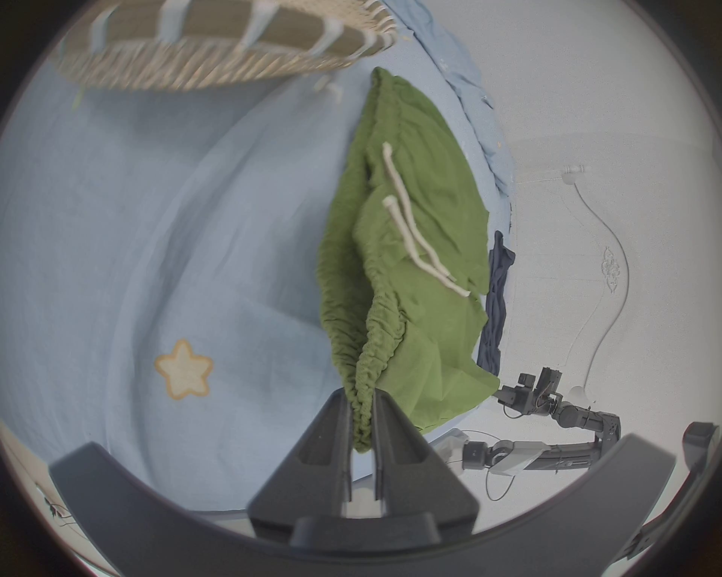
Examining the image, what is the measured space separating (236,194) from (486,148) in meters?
0.822

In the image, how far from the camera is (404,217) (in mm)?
176

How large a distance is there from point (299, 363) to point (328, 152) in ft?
0.561

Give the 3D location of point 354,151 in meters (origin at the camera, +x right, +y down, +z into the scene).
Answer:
(-0.006, -0.117, 0.145)

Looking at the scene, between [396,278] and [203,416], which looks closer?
[203,416]

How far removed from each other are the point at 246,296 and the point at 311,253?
0.055m

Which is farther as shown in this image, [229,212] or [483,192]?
[483,192]

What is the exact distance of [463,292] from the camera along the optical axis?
30.5 centimetres

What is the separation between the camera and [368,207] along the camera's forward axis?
0.137 meters

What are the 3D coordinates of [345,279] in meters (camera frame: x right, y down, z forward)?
(-0.010, -0.006, 0.130)

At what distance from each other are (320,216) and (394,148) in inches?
4.06

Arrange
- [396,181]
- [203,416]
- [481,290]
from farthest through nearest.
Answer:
[481,290] > [396,181] > [203,416]

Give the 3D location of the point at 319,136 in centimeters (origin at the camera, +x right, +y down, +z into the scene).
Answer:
(-3.4, -12.5, 13.3)

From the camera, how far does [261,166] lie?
107 millimetres

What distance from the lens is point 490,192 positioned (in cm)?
57.6

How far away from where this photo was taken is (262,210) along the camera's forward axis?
0.113 metres

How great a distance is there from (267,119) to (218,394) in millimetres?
190

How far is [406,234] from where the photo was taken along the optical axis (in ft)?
0.575

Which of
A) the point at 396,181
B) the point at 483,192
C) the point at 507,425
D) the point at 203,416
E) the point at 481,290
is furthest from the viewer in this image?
the point at 507,425

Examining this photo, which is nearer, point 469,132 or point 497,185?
point 469,132

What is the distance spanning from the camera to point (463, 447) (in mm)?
403

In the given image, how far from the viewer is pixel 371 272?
12.6 cm

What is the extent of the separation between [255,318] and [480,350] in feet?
1.949
